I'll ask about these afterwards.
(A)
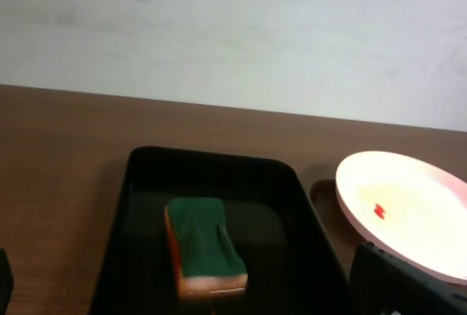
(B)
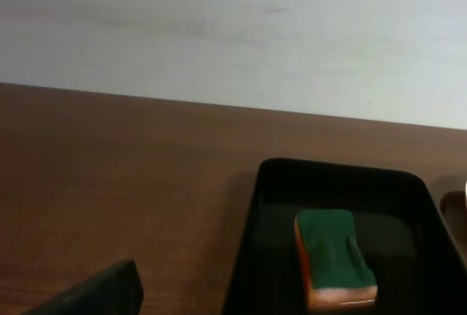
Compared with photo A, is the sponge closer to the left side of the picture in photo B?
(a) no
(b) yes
(a)

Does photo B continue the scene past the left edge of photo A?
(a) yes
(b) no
(a)

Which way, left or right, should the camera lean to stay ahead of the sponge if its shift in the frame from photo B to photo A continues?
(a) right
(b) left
(b)

